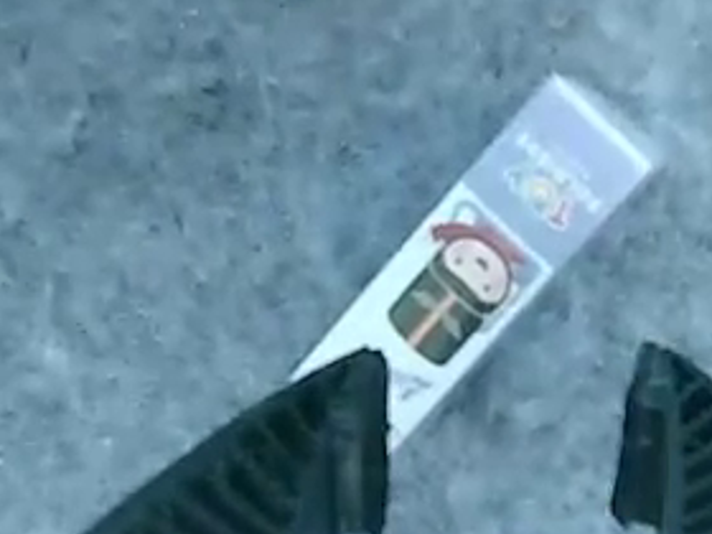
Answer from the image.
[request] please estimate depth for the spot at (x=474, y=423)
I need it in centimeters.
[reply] 16
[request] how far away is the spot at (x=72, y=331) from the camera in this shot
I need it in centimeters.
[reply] 18
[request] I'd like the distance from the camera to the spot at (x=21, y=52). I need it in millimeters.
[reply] 173
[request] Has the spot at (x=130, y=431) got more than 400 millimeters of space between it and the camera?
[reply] no
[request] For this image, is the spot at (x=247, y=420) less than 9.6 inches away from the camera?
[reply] yes
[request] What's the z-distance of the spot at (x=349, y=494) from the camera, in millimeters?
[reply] 120
